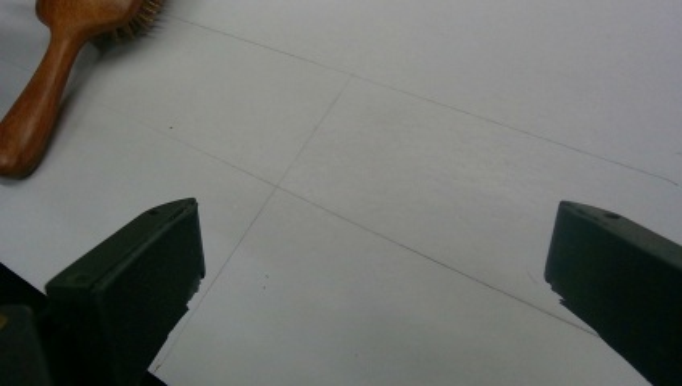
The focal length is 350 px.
> For this image, determine the depth of the brush handle @ (39, 97). Use centimeters.
22.0
> i need the depth for pixel (359, 29)
Use centimeters.
25.0
> How far does pixel (554, 124) lie from the point of view of this shot? Use centimeters.
20.0
> Compute the norm of the vector from the brush handle @ (39, 97) to pixel (554, 124). Use centimeters.
31.5
> distance from camera to pixel (351, 197)? Use centimeters.
19.1
> Is the camera closer to pixel (89, 139) than to pixel (602, 365)? True or false?
false
